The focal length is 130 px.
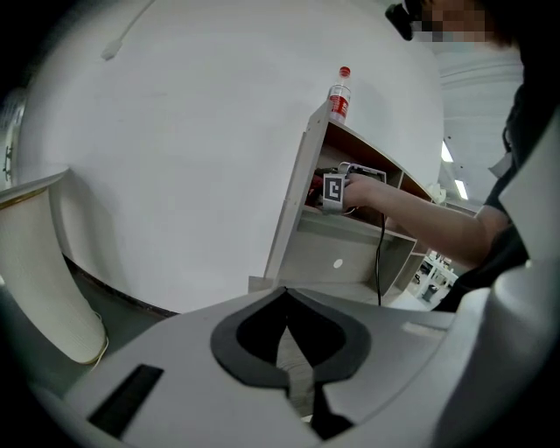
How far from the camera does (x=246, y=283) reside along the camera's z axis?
1.701 ft

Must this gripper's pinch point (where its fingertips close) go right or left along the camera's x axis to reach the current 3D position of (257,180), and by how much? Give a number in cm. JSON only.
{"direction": "left", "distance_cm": 8.4}

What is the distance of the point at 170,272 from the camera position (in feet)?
1.46

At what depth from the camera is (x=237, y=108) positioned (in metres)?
0.32

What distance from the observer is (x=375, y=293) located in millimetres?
583

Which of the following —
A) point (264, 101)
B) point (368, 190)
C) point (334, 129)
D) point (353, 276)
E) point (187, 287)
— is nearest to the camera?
point (368, 190)

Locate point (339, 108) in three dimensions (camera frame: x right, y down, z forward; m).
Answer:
(0.151, -0.303, 0.265)

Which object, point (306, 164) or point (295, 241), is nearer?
point (306, 164)

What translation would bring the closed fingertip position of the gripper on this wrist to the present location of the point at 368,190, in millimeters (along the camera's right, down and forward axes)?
(147, -112, 96)

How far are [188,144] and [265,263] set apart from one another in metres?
0.50

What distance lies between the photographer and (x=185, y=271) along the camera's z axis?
457mm

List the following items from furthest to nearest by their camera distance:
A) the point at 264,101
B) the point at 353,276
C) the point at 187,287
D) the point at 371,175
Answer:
1. the point at 353,276
2. the point at 187,287
3. the point at 264,101
4. the point at 371,175

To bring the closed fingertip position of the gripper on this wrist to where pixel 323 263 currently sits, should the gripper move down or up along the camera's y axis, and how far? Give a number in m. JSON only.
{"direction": "down", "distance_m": 0.127}

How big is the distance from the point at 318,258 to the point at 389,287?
458 mm

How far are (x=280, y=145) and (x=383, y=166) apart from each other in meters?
0.36

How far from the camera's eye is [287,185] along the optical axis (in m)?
0.42

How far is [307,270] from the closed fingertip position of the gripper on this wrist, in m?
0.48

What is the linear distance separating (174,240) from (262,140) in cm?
46.8

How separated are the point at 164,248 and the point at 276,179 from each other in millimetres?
505

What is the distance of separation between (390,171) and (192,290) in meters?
0.93

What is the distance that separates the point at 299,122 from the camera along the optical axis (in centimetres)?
36.1

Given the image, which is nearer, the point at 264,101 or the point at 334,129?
the point at 334,129

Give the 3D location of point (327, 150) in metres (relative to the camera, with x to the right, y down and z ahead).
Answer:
(0.155, -0.244, 0.399)

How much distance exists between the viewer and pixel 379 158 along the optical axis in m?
0.33

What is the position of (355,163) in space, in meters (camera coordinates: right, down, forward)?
(0.275, -0.224, 0.430)

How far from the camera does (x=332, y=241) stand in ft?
1.71

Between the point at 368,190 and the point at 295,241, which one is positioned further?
the point at 295,241
